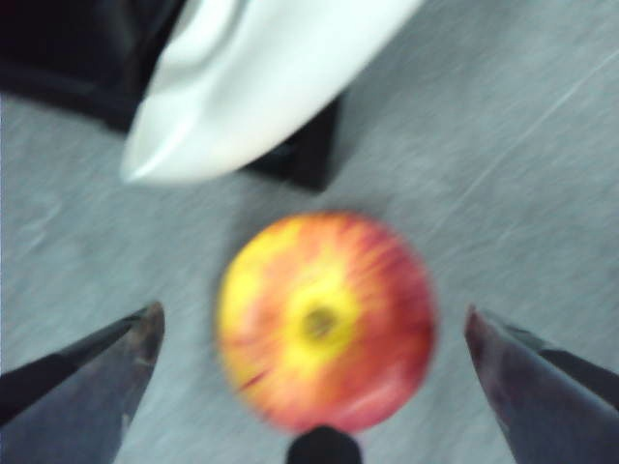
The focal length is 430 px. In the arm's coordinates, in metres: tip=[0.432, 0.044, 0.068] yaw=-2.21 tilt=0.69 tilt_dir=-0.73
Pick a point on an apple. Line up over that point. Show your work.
Apple: pixel (327, 313)
Where the gripper would land: (317, 314)
Gap right in the image ≈ 0.003 m
Gap up in the image ≈ 0.000 m
Image right, in the arm's axes = (cos(yaw), sin(yaw)) = (cos(-2.21), sin(-2.21)) = (-0.597, -0.803)
Image up, in the arm's axes = (-sin(yaw), cos(yaw)) = (0.803, -0.597)
Move = gap right * image right + gap up * image up = 0.003 * (-0.597, -0.803) + 0.000 * (0.803, -0.597) = (-0.002, -0.002) m
Goal = tip + move = (0.432, 0.044) + (-0.002, -0.002) = (0.430, 0.042) m
Length of the move = sqrt((-0.002)^2 + (-0.002)^2) = 0.003 m
Lined up before the move (within 0.02 m)? 0.003 < 0.02, so yes
